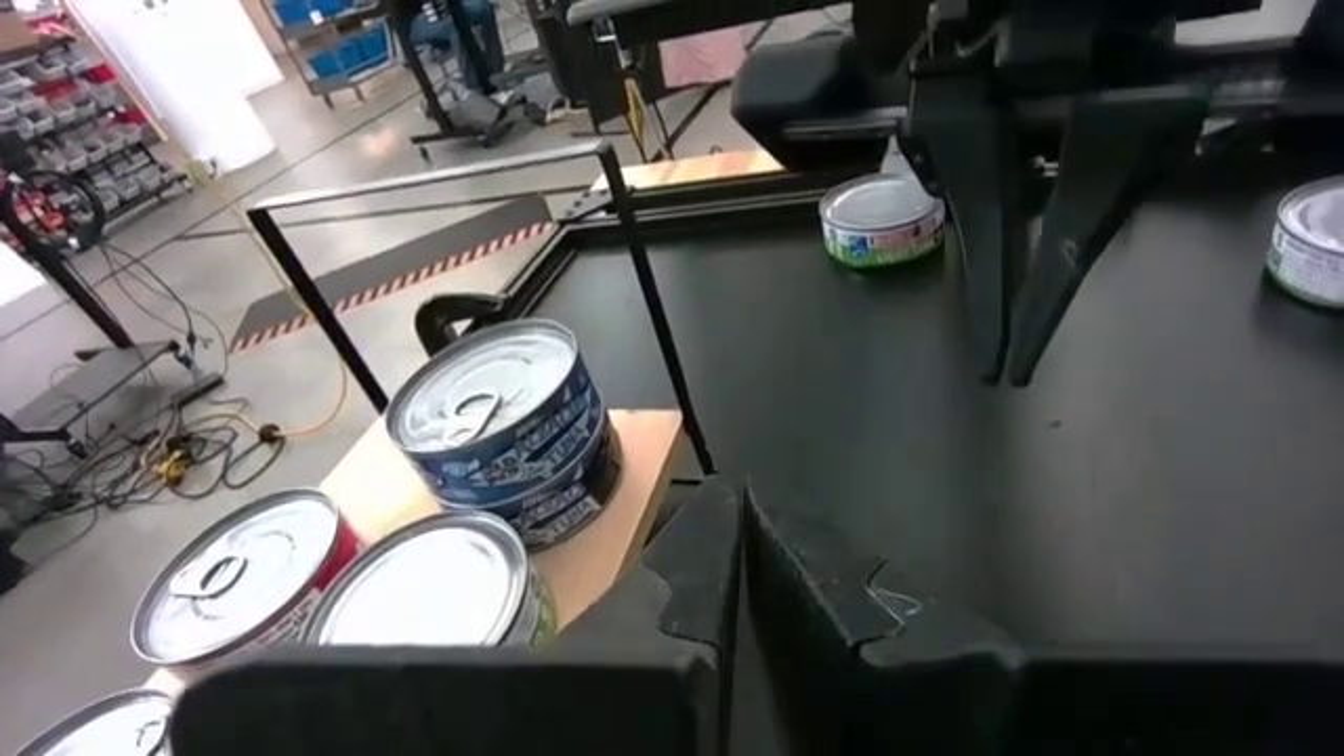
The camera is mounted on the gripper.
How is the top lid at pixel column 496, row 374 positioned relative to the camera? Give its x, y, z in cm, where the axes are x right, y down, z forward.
(-7.6, -0.4, 28.6)
